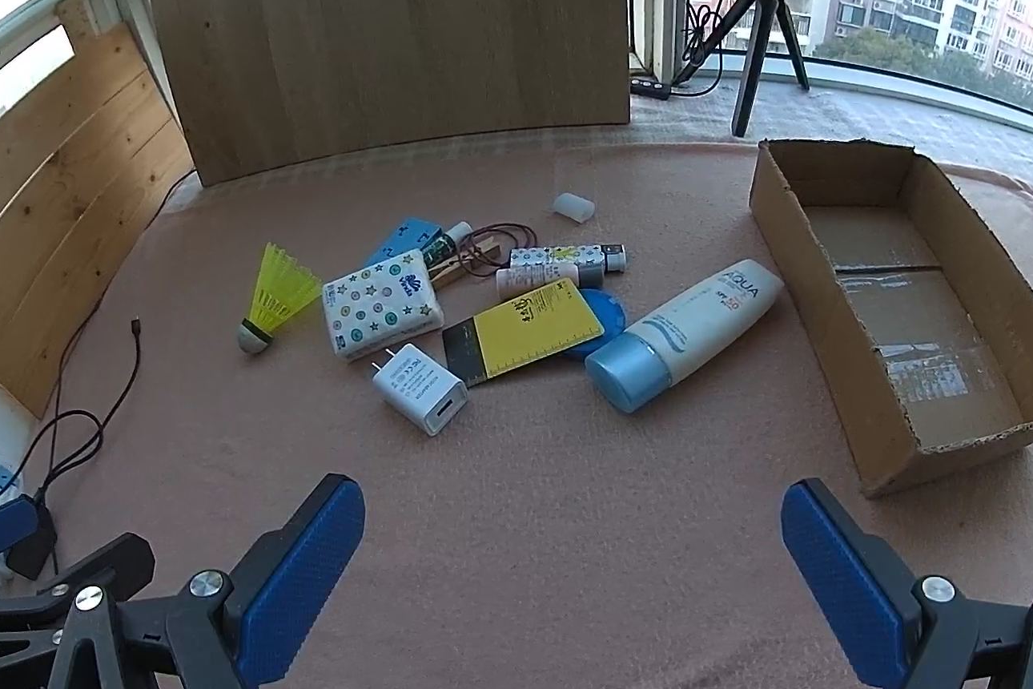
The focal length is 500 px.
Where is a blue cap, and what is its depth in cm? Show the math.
Pixel: (629, 372)
Edges: (607, 343), (648, 401)
Apparent size = sqrt((648 - 607)^2 + (401 - 343)^2) = 71 px
Physical size: about 3.9 cm
Depth = focal length * physical size / apparent size = 500 * 3.9 / 71 = 27.5 cm
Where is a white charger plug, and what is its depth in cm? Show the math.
Pixel: (420, 389)
Edges: (400, 413), (440, 363)
Apparent size = sqrt((440 - 400)^2 + (413 - 363)^2) = 64 px
Physical size: about 3.7 cm
Depth = focal length * physical size / apparent size = 500 * 3.7 / 64 = 28.9 cm
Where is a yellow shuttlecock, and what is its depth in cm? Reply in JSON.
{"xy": [272, 301], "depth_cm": 31.7}
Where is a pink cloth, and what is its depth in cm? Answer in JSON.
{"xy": [568, 541], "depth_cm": 23.7}
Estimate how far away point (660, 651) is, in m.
0.199
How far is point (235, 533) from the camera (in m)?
0.240
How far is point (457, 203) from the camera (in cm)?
41.1
